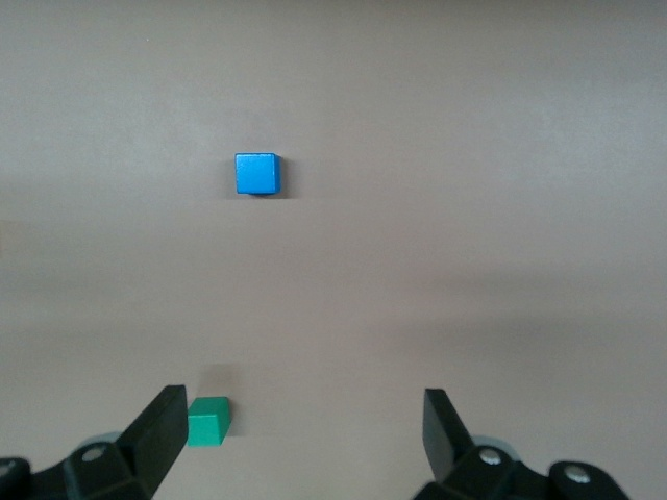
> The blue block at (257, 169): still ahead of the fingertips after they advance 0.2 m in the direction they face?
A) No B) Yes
B)
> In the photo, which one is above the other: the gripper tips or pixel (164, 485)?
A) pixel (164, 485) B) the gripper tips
B)
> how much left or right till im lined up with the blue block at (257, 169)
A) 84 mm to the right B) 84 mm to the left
B)
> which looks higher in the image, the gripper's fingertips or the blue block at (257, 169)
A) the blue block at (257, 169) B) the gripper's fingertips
A)
